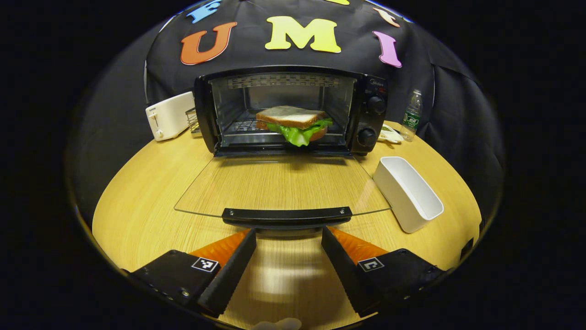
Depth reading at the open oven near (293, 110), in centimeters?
Approx. 26.8 cm.
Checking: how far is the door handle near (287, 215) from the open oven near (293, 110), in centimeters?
Approx. 22.6 cm.
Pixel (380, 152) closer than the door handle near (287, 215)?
No.
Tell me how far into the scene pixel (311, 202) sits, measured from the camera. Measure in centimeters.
Approx. 20.2 cm.
